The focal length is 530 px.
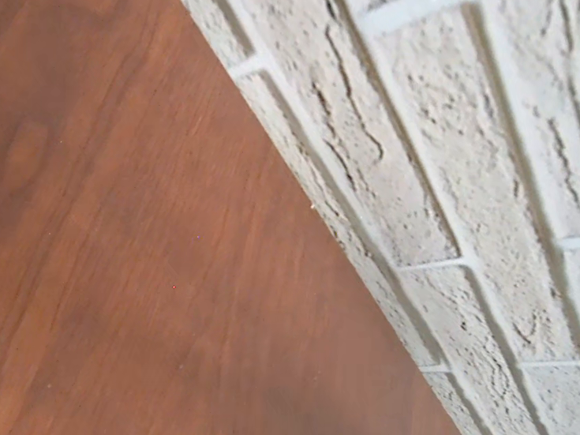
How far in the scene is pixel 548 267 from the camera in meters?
0.373

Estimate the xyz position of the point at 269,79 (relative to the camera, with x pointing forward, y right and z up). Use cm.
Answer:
(28.6, -1.3, 6.7)

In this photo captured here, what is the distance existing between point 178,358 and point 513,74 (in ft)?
0.627

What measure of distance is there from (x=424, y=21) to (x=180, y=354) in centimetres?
17.2

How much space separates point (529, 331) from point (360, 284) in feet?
0.417

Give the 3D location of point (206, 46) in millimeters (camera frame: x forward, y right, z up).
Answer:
(262, -43, 79)

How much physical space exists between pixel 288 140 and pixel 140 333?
156mm

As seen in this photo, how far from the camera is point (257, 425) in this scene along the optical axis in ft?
0.843

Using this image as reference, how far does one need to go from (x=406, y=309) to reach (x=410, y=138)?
0.163 metres

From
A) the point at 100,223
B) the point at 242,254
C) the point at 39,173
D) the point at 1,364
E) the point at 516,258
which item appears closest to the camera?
the point at 1,364

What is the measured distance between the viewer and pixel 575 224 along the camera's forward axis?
34.3 centimetres

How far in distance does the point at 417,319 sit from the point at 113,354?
0.988 ft

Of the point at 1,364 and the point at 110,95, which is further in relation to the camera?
the point at 110,95

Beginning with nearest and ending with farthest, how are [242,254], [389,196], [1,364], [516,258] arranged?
[1,364]
[242,254]
[389,196]
[516,258]

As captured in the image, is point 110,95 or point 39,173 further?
point 110,95

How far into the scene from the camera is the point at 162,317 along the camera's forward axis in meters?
0.208

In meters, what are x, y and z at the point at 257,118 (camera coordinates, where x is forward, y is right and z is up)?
(0.297, -0.020, 0.051)

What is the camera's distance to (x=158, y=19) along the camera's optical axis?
231 mm

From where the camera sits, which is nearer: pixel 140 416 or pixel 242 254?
pixel 140 416

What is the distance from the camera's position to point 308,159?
327 mm

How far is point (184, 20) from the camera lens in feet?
0.813

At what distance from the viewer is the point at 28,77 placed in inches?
6.44

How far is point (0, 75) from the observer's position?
0.154 meters
